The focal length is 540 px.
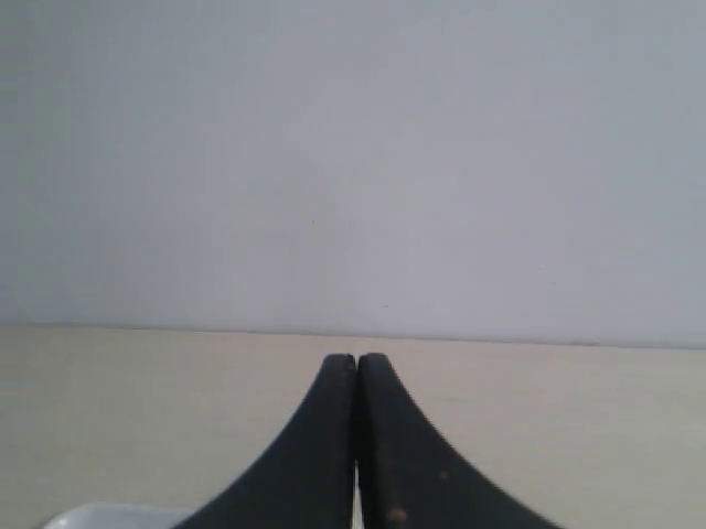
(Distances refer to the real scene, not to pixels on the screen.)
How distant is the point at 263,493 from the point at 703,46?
67.7 centimetres

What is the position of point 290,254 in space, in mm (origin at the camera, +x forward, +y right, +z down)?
(754, -85, 15)

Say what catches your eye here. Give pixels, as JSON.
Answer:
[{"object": "white tray", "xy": [99, 516]}]

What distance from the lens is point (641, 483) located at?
46.1cm

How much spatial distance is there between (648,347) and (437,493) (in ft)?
2.404

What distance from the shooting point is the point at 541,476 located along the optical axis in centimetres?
47.5

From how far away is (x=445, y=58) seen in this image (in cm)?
63.0

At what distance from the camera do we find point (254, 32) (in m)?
0.665

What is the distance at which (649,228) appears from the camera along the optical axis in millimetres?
647

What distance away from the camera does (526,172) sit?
2.144 feet

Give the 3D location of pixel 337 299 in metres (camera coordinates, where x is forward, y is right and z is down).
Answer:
(0.763, -0.021, 0.078)

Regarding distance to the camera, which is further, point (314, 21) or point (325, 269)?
point (325, 269)

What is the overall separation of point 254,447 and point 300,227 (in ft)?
0.992

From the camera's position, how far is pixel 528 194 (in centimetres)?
66.1

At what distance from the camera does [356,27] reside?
2.094 ft

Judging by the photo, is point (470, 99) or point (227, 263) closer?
point (470, 99)

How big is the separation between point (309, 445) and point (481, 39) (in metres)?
0.615

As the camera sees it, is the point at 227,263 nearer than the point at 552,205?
No
